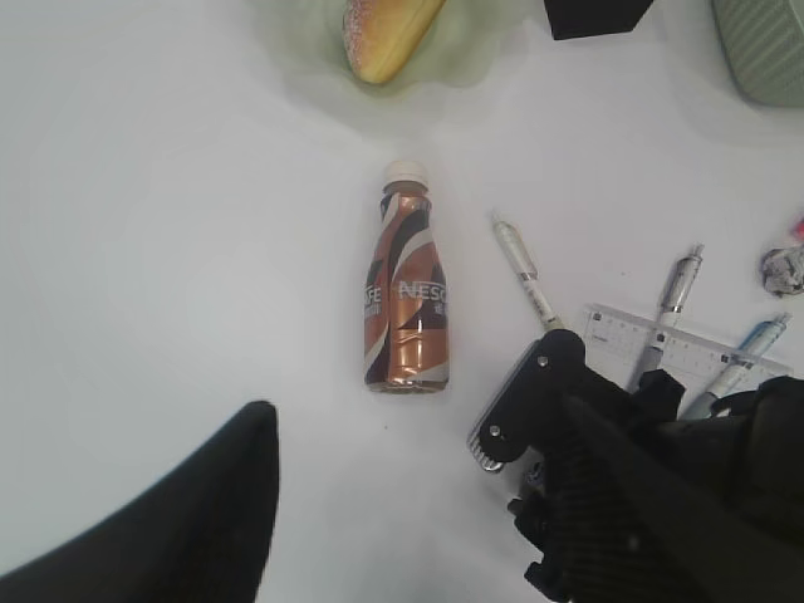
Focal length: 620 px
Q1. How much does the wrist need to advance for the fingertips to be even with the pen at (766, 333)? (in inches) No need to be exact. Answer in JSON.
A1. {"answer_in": 13}

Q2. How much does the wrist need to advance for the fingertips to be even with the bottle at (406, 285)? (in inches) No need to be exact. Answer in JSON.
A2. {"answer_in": 11}

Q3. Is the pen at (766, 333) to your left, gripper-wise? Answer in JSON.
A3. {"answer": false}

